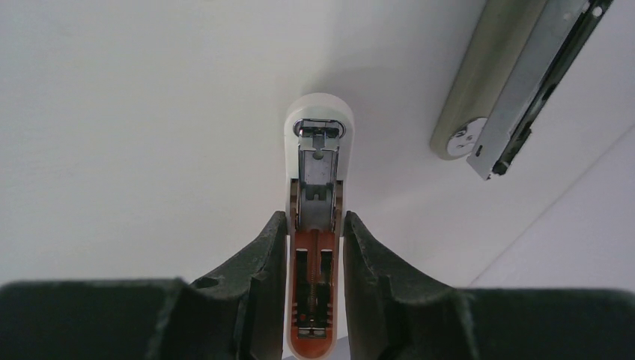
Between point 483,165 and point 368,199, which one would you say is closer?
point 483,165

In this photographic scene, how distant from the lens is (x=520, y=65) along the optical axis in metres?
0.135

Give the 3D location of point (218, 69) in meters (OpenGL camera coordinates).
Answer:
(-0.037, 0.040, -0.115)

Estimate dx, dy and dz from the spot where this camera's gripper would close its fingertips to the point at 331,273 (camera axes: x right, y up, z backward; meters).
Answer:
(0.007, -0.024, 0.008)

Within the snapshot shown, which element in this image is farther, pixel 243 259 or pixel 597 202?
pixel 597 202

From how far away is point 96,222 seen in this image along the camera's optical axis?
5.93 inches

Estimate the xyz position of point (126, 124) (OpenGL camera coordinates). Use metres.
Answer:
(-0.072, 0.021, -0.119)

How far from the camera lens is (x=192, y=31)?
103 millimetres

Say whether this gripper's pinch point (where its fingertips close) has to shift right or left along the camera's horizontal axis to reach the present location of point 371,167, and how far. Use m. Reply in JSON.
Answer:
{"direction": "right", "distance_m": 0.032}

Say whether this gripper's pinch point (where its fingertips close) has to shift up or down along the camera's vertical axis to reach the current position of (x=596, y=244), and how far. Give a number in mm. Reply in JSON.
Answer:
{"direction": "down", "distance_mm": 49}

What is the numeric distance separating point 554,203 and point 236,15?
1.302ft

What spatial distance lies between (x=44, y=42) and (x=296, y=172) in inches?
3.48

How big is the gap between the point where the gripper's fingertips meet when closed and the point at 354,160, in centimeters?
4.7

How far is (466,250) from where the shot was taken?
0.377m

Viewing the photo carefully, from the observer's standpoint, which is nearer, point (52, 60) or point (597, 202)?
point (52, 60)

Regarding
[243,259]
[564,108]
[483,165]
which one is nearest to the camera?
[243,259]

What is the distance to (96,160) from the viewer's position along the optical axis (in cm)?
12.6

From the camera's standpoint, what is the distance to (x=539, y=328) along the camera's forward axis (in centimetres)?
3.1

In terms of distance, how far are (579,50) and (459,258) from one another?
0.316 m

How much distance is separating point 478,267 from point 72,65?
1.632ft

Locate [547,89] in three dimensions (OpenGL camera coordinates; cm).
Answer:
(9.6, 3.8, -13.4)

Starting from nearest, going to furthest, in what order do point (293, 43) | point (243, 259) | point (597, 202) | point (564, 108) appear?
point (243, 259) < point (293, 43) < point (564, 108) < point (597, 202)

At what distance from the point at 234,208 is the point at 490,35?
5.86 inches

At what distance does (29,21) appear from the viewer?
87mm

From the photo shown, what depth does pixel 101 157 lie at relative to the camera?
0.413 feet

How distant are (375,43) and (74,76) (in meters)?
0.106

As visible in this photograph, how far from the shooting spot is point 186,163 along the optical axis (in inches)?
5.60
